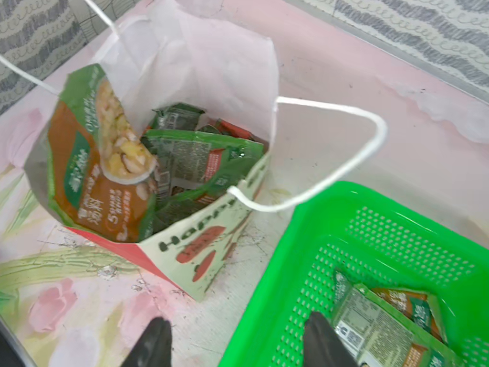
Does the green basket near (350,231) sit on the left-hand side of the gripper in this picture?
no

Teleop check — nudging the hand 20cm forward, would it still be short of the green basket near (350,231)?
yes

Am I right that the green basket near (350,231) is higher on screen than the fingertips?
yes

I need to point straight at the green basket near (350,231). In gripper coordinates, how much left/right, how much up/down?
right: 15.6cm, down: 20.0cm

